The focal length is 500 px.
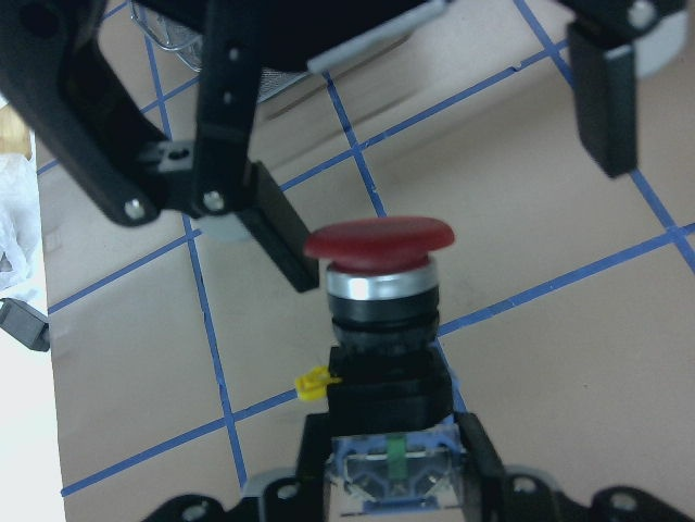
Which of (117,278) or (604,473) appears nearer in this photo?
(604,473)

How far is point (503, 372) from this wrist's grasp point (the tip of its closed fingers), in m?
0.334

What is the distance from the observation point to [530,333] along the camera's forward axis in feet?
1.535

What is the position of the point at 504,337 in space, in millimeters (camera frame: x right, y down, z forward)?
(144, 73, 475)

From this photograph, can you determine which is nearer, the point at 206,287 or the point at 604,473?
the point at 604,473

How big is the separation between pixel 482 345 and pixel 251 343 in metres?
0.253

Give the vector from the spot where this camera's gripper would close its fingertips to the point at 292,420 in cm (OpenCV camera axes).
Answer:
(-7.4, 10.8, 36.1)

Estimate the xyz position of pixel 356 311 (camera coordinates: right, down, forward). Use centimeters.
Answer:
(0.1, 1.3, 12.2)

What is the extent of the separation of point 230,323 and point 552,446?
357mm

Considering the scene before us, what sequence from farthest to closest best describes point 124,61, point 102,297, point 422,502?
point 124,61
point 102,297
point 422,502

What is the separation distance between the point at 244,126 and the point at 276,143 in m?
0.533

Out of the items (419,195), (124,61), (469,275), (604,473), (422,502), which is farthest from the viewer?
(124,61)

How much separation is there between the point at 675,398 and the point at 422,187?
0.304 metres

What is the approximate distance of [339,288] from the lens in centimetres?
12.3

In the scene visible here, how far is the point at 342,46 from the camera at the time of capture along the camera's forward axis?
11.4cm

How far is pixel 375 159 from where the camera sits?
0.580 metres

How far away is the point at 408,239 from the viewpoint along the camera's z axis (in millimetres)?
120

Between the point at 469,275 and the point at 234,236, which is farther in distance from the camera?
the point at 469,275

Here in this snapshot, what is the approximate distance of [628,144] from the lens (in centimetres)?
14.1

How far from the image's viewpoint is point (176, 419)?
56.8 cm

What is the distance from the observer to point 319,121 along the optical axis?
0.623 metres

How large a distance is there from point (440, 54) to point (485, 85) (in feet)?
0.238

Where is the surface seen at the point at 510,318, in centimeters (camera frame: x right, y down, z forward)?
(15.1, 5.5, 47.8)

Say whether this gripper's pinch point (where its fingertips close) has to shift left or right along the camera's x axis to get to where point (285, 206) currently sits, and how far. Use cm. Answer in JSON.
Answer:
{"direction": "left", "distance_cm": 3.4}

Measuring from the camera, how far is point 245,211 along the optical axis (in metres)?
0.141

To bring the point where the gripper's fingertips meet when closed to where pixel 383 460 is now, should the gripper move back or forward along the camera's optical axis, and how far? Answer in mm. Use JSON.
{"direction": "back", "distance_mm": 30}

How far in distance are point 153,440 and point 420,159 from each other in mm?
439
